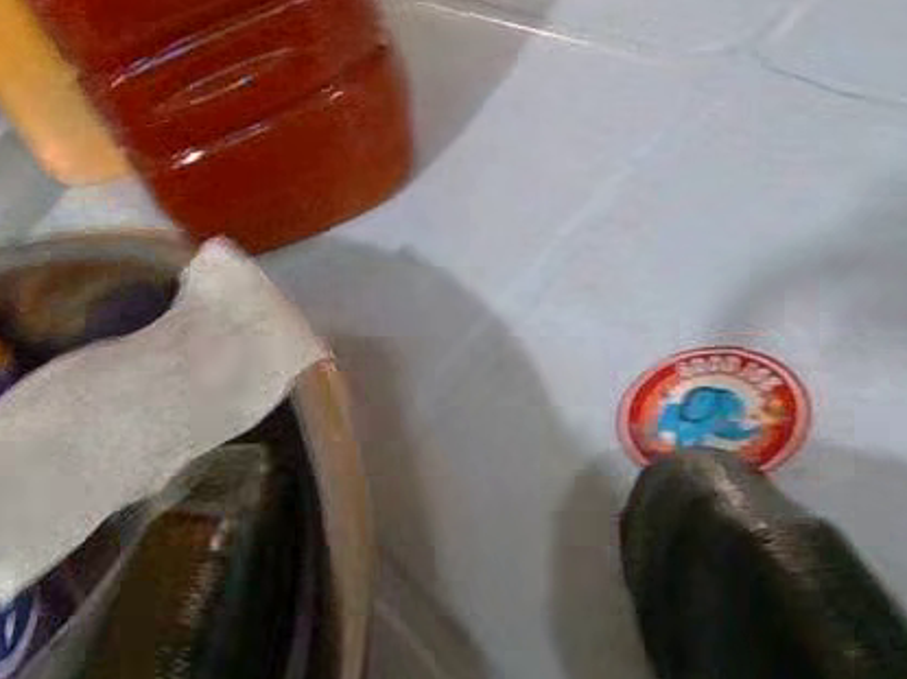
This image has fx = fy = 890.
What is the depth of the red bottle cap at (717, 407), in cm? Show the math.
Physical size ≈ 2.4 cm
Opposite edges: (622, 402), (809, 412)
Size in the image = √((809 - 622)² + (412 - 402)²) = 187 px
Depth = focal length × physical size / size in the image = 890 × 2.4 / 187 = 11.4 cm
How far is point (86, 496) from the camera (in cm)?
11.4
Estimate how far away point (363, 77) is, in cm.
16.3
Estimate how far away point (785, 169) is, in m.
0.142
